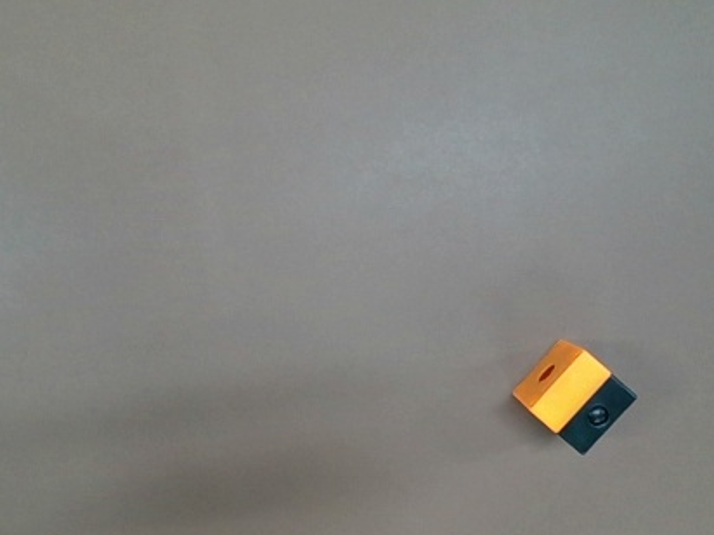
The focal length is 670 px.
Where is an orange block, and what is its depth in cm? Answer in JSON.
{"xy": [567, 373], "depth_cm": 58.2}
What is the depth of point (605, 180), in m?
0.630
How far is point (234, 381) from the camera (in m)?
0.668
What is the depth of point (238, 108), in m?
0.630
